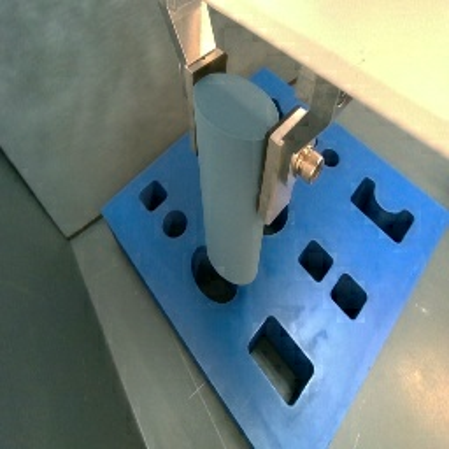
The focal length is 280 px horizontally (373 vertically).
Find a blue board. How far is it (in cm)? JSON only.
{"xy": [330, 288], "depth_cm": 22.0}
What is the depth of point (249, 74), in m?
0.363
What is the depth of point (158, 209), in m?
0.255
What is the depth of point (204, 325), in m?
0.211
